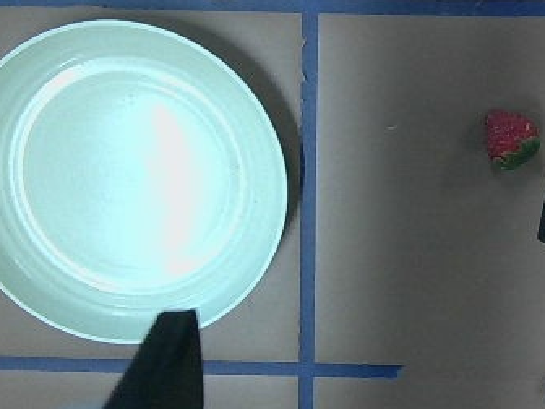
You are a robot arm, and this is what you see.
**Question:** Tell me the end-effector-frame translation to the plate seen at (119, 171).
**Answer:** left by 0.174 m, down by 0.039 m, forward by 0.301 m

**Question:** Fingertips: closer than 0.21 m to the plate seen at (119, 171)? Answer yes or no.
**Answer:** no

